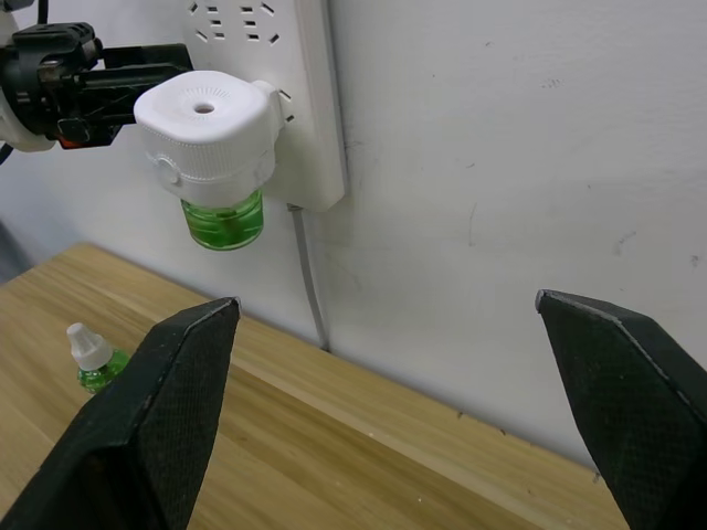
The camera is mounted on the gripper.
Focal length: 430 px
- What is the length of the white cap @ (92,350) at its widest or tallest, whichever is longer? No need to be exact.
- 4 cm
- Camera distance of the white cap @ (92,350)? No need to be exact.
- 36 cm
